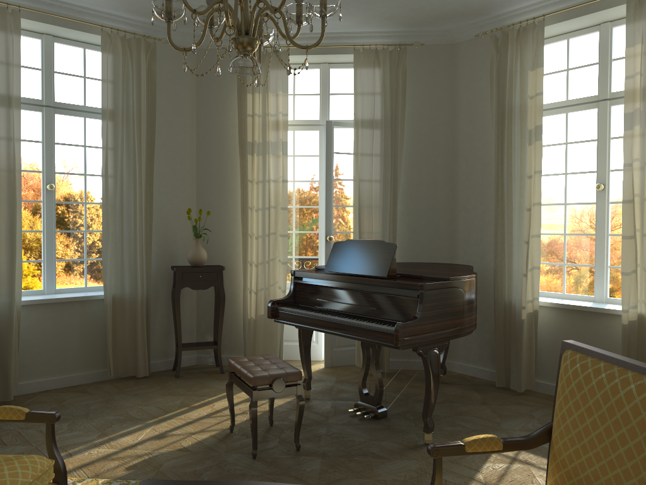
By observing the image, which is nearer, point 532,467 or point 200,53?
point 532,467

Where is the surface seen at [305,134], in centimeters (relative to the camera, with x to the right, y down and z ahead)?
(-20, -124, 641)

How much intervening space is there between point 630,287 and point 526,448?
2.87 m

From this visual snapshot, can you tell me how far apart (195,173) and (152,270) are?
116cm

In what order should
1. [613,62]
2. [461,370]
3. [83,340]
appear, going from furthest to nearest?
[461,370] > [83,340] > [613,62]

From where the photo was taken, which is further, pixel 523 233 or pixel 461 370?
pixel 461 370

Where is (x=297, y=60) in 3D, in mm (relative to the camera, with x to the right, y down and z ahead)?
(-287, -2036, 6281)

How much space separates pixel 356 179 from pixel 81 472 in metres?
3.69

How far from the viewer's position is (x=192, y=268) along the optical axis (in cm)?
570

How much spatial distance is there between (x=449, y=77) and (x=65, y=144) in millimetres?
4014

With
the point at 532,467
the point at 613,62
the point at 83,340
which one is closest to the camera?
the point at 532,467

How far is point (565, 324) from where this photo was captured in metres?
5.07

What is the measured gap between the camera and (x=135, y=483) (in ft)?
10.9

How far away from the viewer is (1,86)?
479 cm

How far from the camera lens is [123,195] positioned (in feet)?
18.0

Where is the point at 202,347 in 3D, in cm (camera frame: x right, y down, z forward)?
(-125, 109, 581)

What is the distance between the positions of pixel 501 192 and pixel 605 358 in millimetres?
3536

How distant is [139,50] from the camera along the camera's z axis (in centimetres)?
554

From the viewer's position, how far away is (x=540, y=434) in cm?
220

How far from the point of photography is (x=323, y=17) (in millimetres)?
2160

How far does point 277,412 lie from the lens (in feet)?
15.2

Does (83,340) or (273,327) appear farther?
(273,327)

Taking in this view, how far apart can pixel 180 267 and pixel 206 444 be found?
7.30 feet
